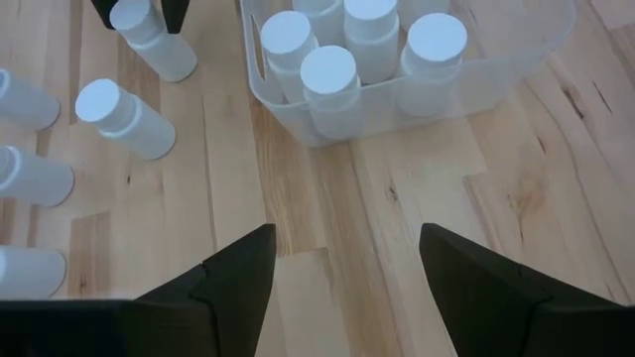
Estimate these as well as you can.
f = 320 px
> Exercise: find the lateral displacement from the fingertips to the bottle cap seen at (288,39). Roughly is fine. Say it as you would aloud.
left by three centimetres
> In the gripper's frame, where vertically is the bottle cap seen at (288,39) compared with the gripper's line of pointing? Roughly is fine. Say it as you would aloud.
up by seven centimetres
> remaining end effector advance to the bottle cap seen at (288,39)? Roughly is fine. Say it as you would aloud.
fourteen centimetres
